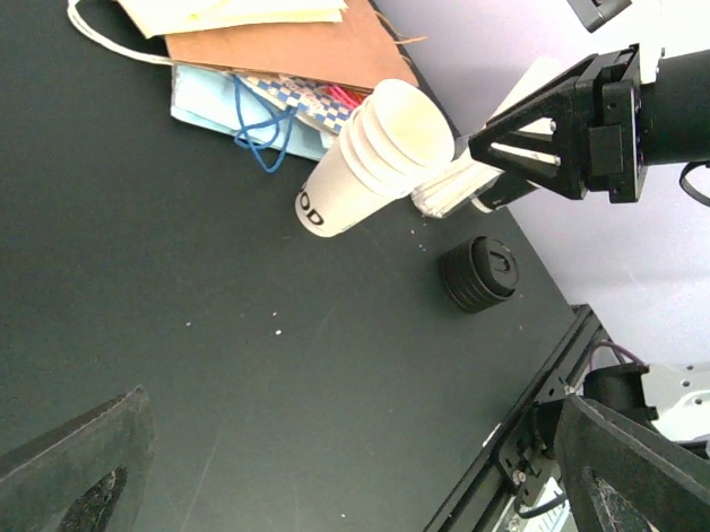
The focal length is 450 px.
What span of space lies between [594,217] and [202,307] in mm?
636

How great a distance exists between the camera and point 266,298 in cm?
40.6

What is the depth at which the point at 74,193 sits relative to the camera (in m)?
0.344

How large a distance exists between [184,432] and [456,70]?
72.4 cm

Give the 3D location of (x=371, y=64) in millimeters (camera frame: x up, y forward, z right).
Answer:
(259, 571, 21)

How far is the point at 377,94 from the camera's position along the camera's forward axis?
0.357 metres

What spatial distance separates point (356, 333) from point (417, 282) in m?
0.124

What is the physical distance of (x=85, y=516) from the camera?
0.079 m

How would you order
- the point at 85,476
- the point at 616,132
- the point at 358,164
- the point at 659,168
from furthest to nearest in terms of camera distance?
the point at 659,168 > the point at 358,164 > the point at 616,132 > the point at 85,476

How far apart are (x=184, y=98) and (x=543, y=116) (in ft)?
1.085

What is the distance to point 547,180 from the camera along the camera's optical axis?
0.269 meters

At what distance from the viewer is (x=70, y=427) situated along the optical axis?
0.242 feet

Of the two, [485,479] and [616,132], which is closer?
[616,132]

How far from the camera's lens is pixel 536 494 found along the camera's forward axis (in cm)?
49.0

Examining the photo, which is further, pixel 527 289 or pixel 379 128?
pixel 527 289

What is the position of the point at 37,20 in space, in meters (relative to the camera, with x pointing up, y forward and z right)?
(0.216, 0.388, -0.280)

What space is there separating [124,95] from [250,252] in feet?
0.608

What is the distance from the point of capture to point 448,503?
1.413 ft

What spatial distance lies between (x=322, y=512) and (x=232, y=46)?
453mm

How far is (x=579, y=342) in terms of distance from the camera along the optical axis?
70.0 cm

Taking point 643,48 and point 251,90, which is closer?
point 643,48

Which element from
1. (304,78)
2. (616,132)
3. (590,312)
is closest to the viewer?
(616,132)

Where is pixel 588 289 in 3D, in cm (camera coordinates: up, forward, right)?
(-4.1, 76.6, 40.6)
